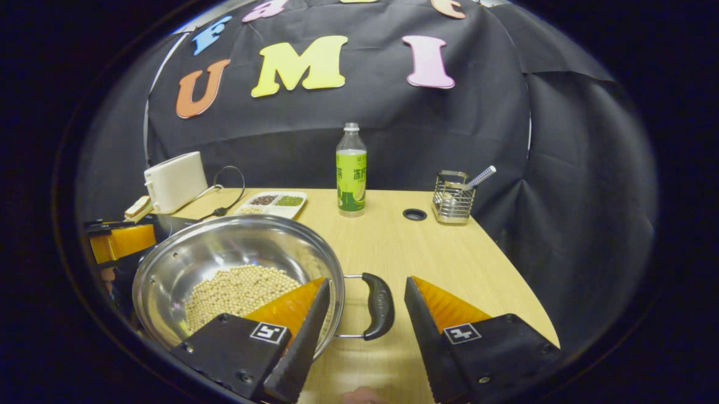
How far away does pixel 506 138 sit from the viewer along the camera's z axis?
54.7 cm

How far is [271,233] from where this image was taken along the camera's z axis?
252 millimetres

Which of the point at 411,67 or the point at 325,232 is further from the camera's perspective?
the point at 411,67

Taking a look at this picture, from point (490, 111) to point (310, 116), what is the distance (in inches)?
25.46

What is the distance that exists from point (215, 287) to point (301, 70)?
75.4 cm

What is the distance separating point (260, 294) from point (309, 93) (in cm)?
66.7

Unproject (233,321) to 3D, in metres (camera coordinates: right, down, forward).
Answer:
(-0.065, 0.068, 0.064)

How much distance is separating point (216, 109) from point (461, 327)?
0.923 m

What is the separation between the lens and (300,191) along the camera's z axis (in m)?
0.553

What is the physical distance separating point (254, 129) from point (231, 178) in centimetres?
23.7

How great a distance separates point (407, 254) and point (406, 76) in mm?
618

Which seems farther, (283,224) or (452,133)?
(452,133)

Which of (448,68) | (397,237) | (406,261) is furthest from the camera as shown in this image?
(448,68)

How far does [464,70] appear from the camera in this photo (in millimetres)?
473

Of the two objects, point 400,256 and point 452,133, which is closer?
point 400,256

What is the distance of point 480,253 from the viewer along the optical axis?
280 millimetres

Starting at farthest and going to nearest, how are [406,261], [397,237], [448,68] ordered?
[448,68] → [397,237] → [406,261]

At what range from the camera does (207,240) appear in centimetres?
23.0

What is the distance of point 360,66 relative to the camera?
51.6cm

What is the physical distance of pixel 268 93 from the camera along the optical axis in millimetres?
551

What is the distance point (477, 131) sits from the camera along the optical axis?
0.563 metres

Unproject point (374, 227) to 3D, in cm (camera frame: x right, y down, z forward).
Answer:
(3.0, 5.6, 37.6)

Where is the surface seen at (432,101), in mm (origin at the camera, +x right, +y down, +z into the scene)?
(240, -386, 539)
